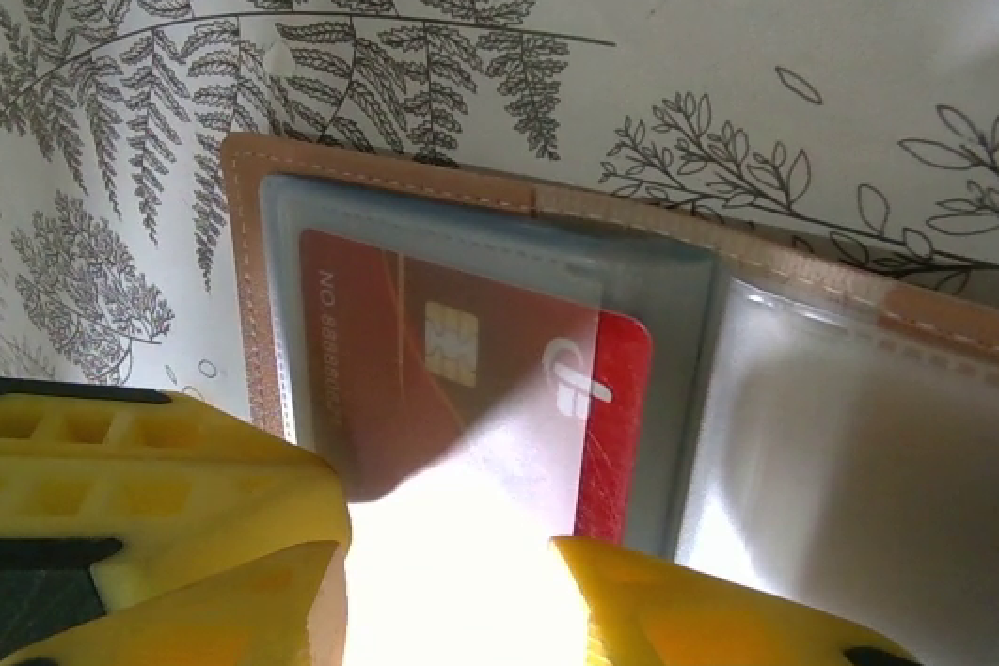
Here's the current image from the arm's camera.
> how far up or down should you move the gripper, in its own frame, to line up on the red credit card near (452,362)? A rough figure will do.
up: 2 centimeters
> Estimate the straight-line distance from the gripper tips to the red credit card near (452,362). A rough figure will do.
3 centimeters
